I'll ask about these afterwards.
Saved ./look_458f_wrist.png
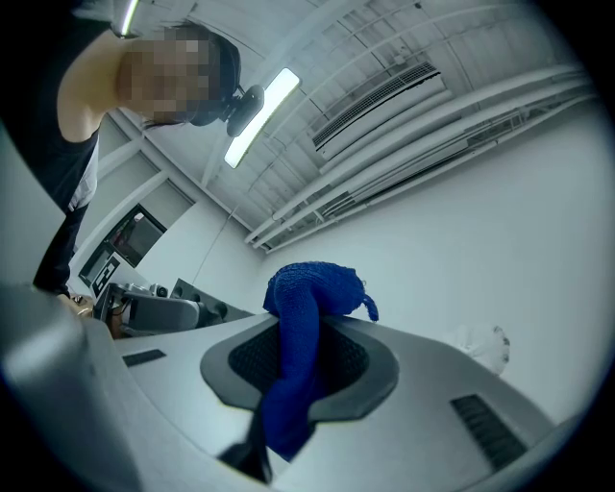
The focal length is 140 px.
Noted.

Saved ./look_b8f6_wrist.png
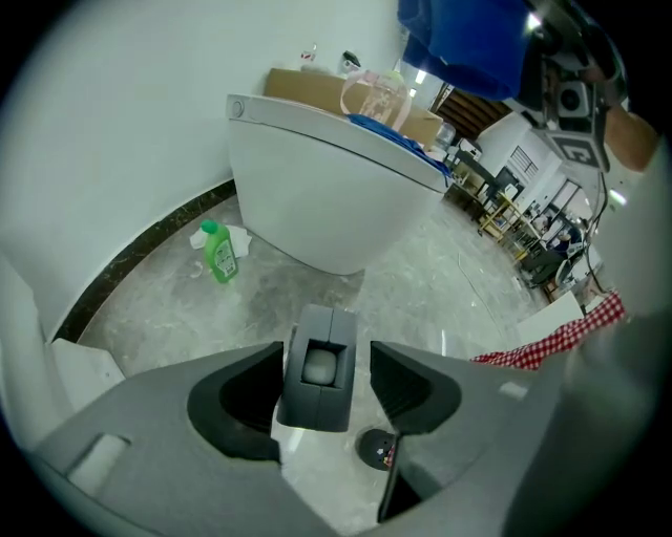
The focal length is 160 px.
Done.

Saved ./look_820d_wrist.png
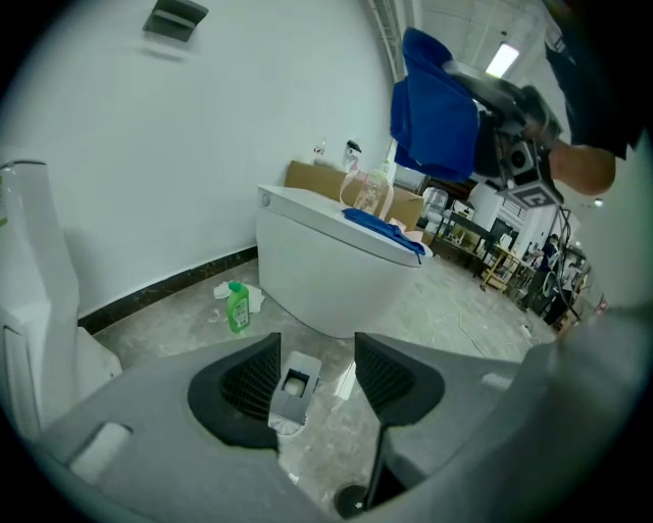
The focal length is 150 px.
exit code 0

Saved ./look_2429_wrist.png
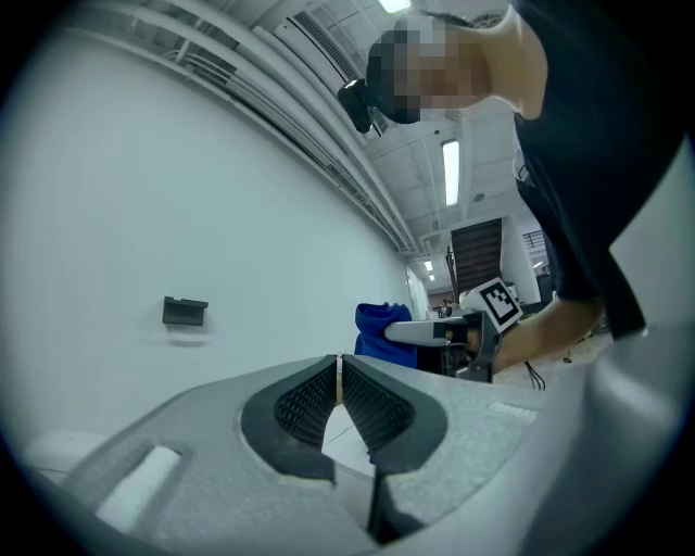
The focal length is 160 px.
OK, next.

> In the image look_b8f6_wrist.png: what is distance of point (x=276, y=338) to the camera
44 centimeters.
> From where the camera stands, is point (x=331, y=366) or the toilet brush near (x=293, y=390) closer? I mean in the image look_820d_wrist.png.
The toilet brush near (x=293, y=390).
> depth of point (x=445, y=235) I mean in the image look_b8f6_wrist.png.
127 centimeters.
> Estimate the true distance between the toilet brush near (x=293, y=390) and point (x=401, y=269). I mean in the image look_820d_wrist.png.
39 centimeters.
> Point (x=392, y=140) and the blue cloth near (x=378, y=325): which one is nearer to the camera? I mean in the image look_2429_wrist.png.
The blue cloth near (x=378, y=325).
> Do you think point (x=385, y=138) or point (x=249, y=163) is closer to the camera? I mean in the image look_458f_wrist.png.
Point (x=385, y=138).
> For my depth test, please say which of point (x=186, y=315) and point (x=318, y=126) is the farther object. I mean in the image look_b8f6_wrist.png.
Point (x=186, y=315).
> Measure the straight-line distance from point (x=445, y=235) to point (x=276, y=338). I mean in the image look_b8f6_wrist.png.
156 centimeters.
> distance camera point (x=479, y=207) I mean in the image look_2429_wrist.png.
246 centimeters.
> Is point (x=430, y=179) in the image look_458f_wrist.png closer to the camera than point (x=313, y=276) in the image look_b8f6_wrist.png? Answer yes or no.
No.
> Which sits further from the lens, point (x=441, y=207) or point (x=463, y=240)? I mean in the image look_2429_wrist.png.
Point (x=463, y=240).
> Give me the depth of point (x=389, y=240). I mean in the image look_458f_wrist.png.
100 centimeters.
